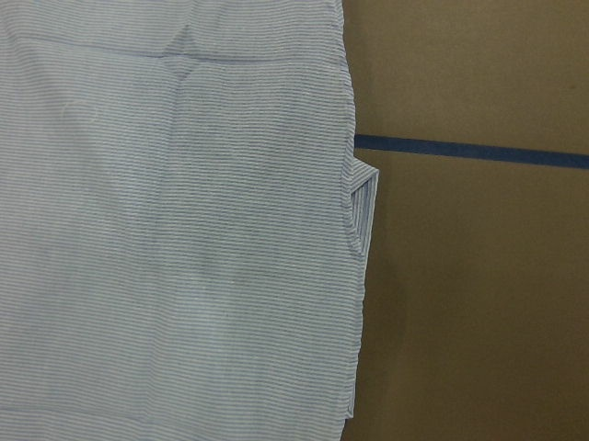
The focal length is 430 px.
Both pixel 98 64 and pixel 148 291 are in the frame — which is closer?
pixel 148 291

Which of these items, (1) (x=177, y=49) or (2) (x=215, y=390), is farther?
(1) (x=177, y=49)

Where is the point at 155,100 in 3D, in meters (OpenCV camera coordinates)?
(-0.102, -0.086, 0.309)

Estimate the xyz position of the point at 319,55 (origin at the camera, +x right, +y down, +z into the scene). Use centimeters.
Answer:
(1.7, -11.6, 30.2)

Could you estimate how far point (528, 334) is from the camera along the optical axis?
27.5cm

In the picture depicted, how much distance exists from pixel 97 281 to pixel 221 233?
0.096 m

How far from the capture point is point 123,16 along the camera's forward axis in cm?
32.6

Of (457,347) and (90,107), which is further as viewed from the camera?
(90,107)

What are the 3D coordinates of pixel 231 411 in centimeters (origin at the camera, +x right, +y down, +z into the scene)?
(-4.1, 12.4, 27.4)

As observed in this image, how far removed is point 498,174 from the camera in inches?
11.34

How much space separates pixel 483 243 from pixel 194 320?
20.0 centimetres

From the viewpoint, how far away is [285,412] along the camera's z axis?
0.893ft

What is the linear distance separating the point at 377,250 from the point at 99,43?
0.261 m

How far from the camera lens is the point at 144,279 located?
294mm

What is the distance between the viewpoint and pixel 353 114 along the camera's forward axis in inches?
11.33

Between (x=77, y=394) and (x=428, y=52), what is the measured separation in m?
0.340

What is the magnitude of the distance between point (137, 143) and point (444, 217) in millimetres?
221

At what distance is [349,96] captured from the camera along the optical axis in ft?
0.961

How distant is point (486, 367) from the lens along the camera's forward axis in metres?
0.275

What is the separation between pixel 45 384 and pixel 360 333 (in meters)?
0.217

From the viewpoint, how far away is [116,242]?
0.983 feet
